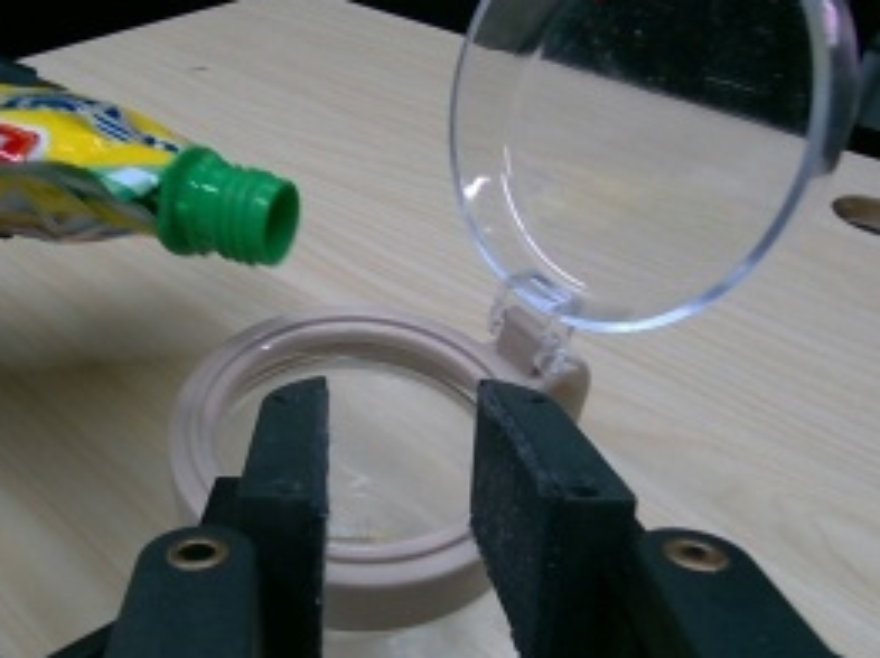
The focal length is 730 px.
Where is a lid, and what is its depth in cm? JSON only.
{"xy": [653, 112], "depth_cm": 14.7}
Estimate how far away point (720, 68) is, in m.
0.136
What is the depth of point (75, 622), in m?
0.218
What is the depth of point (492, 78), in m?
0.162
